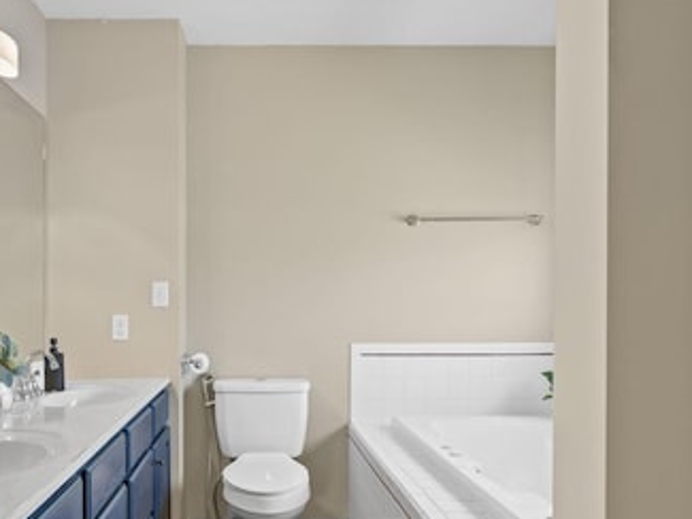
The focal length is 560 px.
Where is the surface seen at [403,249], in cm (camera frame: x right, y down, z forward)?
(26, -3, 288)

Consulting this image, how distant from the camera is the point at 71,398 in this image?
1932 mm

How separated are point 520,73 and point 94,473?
8.87 feet

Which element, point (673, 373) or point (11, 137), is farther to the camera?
point (11, 137)

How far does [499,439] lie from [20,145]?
245 centimetres

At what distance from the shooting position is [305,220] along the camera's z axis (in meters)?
2.81

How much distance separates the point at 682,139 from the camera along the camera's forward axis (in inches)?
28.5

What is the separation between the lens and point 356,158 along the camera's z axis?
2880 millimetres

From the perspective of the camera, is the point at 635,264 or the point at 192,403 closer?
the point at 635,264

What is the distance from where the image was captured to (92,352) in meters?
2.35

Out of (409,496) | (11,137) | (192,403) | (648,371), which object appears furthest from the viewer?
(192,403)

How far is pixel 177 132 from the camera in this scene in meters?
2.51

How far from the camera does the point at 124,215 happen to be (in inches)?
95.6

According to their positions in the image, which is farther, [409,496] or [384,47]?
[384,47]

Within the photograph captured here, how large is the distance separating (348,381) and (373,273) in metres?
0.56

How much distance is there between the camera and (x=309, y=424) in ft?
8.95

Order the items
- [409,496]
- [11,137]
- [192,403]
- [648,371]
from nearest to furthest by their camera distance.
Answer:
[648,371] < [409,496] < [11,137] < [192,403]

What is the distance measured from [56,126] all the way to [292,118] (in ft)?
3.64

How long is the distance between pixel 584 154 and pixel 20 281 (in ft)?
6.88

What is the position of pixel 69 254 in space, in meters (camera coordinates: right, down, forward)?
(-1.25, -0.02, 2.37)

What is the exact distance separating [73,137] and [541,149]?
7.42 ft

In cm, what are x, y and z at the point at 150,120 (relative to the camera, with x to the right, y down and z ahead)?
(-90, -62, 248)

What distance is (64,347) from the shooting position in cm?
233
